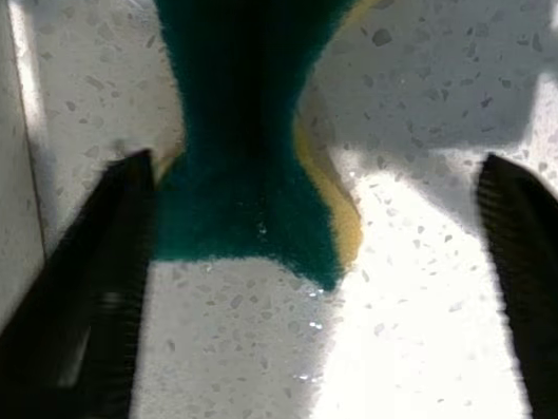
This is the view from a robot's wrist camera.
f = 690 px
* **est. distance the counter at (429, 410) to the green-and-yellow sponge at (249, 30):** 12.7 centimeters
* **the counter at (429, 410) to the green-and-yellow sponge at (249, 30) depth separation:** 7.4 centimeters
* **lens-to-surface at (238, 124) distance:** 13.4 centimeters
